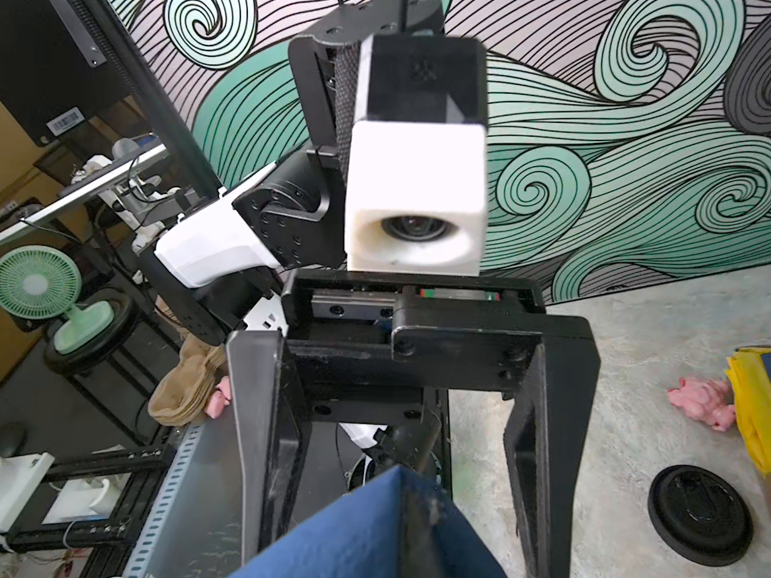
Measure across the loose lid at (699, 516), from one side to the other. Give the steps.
Real span: about 8.8 cm
Edges: (676, 551), (724, 479)
Span in pixels = sqrt((724 - 676)^2 + (551 - 479)^2) = 87 px
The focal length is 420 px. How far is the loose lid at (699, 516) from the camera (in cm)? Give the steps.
Depth = focal length * real span / span in pixels = 420 * 8.8 / 87 = 42.5 cm
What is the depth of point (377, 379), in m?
0.178
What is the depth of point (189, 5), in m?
0.527
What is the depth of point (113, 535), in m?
0.657
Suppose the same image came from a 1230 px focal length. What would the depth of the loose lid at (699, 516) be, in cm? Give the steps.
Depth = focal length * real span / span in pixels = 1230 * 8.8 / 87 = 124.4 cm
